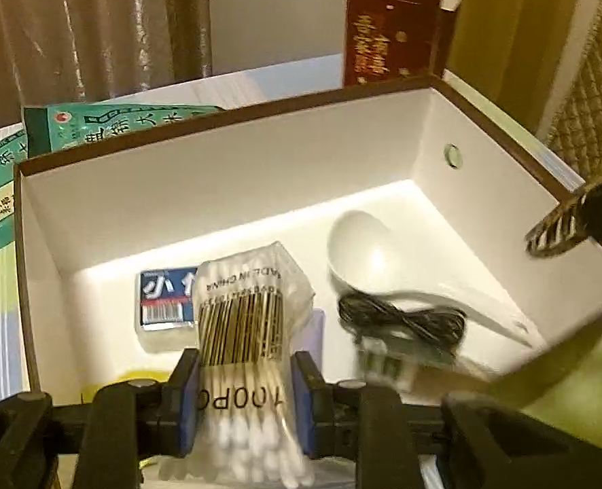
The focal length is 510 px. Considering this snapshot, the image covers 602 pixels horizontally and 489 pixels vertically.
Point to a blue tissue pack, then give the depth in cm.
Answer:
(166, 295), 33.6 cm

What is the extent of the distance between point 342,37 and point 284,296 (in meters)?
0.770

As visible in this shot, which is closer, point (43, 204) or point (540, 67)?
point (43, 204)

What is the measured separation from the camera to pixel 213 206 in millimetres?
396

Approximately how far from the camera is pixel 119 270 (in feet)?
1.263

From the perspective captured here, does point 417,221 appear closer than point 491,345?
No

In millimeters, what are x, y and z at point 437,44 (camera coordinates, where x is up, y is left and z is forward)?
(206, -145, 485)

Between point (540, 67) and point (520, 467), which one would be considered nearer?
point (520, 467)

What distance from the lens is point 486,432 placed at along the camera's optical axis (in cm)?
7.7

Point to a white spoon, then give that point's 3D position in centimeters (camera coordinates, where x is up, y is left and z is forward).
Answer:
[369, 248], at (-0.3, -5.4, 40.0)

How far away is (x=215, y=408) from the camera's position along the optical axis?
0.129 meters

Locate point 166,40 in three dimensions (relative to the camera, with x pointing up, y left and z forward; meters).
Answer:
(0.599, 0.385, 1.361)

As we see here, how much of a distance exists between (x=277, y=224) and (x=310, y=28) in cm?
61.6

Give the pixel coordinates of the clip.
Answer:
(558,225)

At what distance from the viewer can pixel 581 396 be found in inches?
13.18

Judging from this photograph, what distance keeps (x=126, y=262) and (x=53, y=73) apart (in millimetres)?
1159

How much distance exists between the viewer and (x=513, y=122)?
593mm

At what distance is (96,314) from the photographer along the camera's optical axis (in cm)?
35.5

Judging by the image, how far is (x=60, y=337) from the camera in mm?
294

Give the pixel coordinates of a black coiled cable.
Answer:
(405,320)

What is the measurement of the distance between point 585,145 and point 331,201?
2.353 feet
